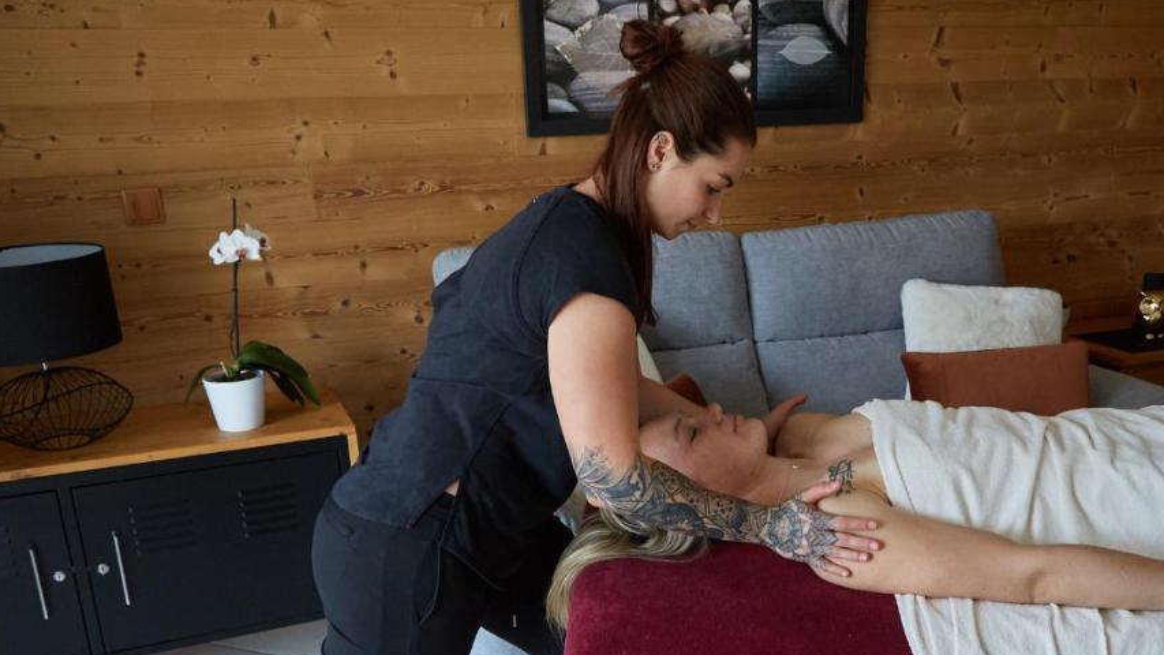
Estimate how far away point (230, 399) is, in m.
2.678
